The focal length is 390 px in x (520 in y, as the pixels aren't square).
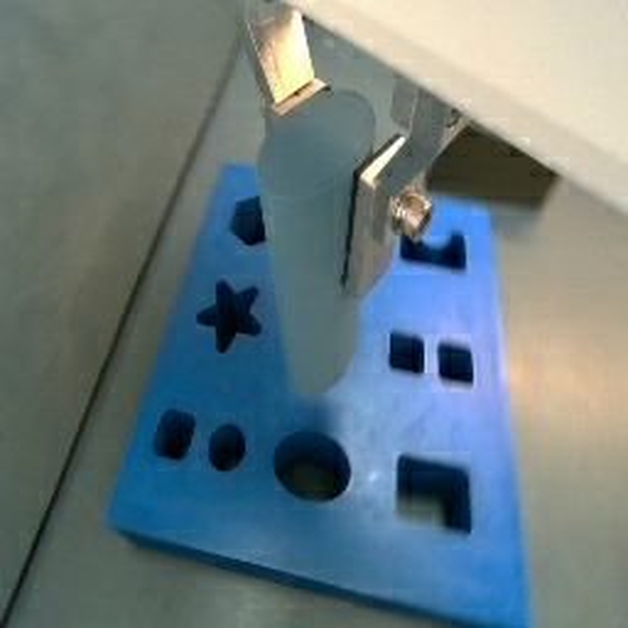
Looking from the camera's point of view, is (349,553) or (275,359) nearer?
(349,553)

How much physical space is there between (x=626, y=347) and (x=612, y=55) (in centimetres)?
35.5

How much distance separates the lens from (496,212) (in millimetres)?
390

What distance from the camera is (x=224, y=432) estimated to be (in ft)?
0.79

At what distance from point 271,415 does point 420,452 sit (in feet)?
0.30

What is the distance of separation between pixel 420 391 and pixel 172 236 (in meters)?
0.25

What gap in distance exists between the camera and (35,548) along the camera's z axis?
0.25 metres

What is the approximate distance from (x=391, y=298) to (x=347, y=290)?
0.14 meters

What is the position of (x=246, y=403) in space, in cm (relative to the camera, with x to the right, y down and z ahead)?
(-3.8, 4.1, 24.3)

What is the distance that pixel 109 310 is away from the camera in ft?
1.02

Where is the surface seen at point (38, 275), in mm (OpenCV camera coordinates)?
(-192, -22, 272)

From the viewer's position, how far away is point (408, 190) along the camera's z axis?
112 millimetres

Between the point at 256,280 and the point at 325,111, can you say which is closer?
the point at 325,111

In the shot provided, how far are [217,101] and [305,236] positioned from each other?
39.7 centimetres

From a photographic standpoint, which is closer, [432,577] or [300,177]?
[300,177]

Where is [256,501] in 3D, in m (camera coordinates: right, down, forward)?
(-0.029, 0.079, 0.218)

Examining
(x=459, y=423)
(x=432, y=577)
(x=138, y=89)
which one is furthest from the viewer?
(x=138, y=89)

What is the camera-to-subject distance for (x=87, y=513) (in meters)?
0.26

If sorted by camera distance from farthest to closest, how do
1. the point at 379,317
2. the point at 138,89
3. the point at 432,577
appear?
the point at 138,89 > the point at 379,317 > the point at 432,577

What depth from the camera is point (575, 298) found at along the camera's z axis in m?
0.35

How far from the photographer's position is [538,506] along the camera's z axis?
0.878 ft

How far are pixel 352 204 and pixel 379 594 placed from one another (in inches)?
6.27

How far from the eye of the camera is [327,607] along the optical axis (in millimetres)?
239
